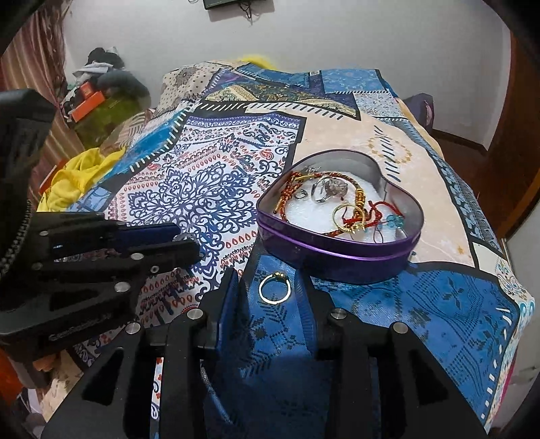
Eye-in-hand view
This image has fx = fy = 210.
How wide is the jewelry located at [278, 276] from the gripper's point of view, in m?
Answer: 0.020 meters
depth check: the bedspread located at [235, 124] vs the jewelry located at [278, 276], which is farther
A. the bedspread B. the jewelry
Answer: A.
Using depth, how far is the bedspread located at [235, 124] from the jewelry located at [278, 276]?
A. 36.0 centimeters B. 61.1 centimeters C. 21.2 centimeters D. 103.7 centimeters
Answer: C.
